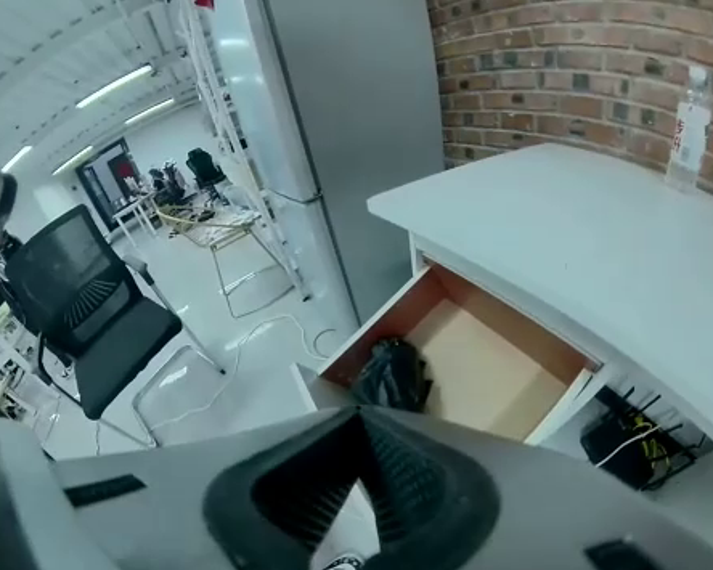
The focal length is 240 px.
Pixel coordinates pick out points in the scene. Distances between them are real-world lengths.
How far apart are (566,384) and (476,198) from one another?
307mm

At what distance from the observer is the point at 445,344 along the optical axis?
1.359 feet

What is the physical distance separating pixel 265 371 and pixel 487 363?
0.997 m

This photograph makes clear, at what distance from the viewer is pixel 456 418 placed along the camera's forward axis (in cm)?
33.5

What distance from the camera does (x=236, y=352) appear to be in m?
1.201

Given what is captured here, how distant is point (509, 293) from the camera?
25.2cm

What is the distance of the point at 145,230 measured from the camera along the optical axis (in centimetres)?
376.6

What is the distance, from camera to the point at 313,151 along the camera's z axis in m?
0.543

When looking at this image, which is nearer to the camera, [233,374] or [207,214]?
[233,374]

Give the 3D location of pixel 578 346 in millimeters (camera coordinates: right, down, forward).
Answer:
(230, 64, 194)

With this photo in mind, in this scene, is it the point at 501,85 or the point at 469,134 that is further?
the point at 469,134

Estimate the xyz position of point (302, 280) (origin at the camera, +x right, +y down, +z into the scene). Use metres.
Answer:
(-0.290, -0.025, 1.293)

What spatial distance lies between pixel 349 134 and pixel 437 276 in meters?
0.436

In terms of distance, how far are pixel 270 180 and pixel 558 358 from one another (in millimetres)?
898

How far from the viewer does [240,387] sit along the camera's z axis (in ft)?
3.380

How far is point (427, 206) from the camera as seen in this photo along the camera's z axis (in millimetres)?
301

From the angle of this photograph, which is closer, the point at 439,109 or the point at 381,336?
the point at 381,336

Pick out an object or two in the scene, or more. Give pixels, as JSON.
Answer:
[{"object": "brick wall", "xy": [606, 10]}, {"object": "black chair", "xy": [92, 297]}, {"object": "bottle", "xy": [684, 124]}]
